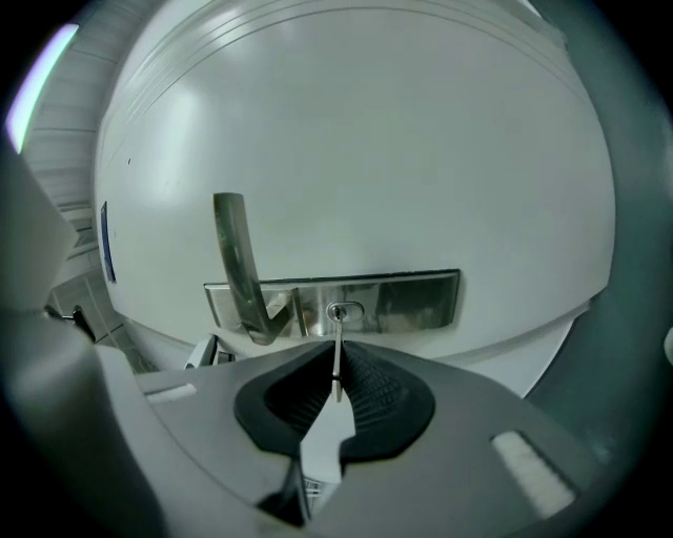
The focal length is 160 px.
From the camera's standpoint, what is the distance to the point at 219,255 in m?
0.178

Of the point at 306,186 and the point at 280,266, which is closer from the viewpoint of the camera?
the point at 306,186

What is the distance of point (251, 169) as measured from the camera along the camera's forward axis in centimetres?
15.0

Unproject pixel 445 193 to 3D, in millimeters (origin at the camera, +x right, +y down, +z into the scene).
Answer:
(110, -75, 138)

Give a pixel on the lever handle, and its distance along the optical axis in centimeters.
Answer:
(236,267), 11.4 centimeters

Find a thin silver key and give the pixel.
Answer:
(338, 351)

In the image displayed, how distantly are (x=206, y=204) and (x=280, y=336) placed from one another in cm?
20.2

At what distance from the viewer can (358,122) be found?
0.128 metres

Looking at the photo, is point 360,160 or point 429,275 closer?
point 360,160

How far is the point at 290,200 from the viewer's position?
0.154 metres

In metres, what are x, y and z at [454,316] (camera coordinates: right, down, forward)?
(0.148, 0.066, 0.172)

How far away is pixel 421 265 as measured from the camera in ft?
0.520

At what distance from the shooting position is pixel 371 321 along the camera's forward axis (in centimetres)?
17.6

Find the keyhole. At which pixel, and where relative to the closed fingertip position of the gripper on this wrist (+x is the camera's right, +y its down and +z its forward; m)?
(340, 312), offset (0.008, 0.000, 0.069)

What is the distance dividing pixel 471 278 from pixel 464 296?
0.079 feet

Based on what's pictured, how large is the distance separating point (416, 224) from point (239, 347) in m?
0.300

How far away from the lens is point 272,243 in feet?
0.546

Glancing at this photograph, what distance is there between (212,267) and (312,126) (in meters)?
0.213

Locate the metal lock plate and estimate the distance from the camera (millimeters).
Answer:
(422, 299), 164 millimeters

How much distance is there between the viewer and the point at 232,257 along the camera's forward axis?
0.112 meters
